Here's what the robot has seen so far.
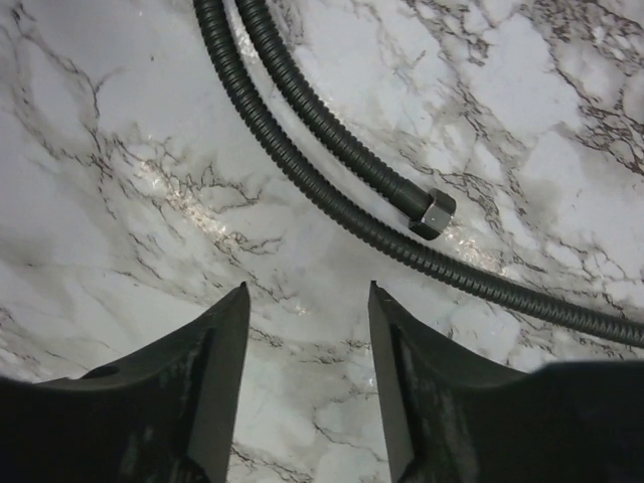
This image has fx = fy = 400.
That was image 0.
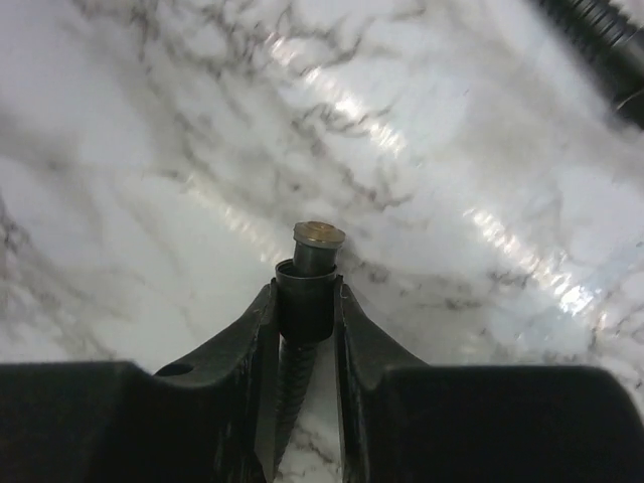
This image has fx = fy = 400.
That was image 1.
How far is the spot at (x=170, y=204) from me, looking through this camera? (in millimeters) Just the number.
158
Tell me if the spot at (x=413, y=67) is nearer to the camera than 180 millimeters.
Yes
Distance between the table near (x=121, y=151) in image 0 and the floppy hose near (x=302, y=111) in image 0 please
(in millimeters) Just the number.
96
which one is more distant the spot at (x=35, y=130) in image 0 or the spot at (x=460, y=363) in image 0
spot at (x=35, y=130) in image 0
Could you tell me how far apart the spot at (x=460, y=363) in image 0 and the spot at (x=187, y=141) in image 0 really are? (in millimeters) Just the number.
173
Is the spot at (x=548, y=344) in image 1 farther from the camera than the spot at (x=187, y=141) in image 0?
No
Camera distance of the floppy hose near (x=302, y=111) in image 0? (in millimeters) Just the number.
187
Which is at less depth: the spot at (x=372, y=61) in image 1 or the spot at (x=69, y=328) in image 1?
spot at (x=372, y=61) in image 1
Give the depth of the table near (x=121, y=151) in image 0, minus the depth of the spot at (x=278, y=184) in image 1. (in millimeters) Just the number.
50
